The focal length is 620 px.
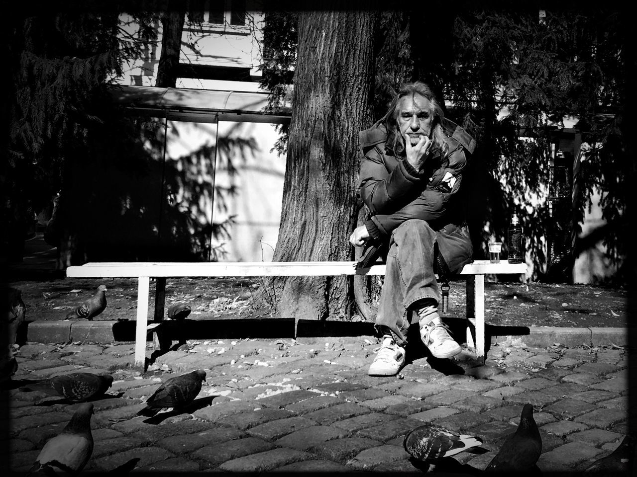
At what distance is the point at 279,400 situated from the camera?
150 inches

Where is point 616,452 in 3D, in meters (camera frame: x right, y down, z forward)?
(1.22, 0.88, 2.55)

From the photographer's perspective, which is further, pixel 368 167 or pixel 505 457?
pixel 368 167

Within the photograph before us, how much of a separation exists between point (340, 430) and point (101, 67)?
591 centimetres

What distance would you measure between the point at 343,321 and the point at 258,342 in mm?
809

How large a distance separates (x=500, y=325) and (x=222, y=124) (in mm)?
6704

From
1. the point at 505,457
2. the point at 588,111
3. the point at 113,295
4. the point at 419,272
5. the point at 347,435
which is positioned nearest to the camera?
the point at 505,457

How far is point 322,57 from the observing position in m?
5.70

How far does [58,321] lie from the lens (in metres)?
5.45

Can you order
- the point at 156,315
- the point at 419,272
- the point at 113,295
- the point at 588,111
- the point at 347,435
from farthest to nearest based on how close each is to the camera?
the point at 588,111, the point at 113,295, the point at 156,315, the point at 419,272, the point at 347,435

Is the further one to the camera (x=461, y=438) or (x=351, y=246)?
(x=351, y=246)

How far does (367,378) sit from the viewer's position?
433 centimetres

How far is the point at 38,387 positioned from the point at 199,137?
25.1 ft

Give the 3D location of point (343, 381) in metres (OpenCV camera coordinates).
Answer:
(0.17, 0.97, 4.24)

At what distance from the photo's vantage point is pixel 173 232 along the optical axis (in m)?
10.6

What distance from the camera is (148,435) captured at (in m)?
3.21

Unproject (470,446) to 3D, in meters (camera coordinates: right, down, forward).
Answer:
(0.65, 0.90, 2.69)

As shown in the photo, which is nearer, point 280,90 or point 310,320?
point 310,320

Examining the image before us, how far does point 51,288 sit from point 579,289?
7.05 meters

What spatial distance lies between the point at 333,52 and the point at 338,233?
1653 millimetres

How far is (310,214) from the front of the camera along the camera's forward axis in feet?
18.6

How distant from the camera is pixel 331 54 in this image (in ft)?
18.7

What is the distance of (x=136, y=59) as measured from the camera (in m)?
8.83
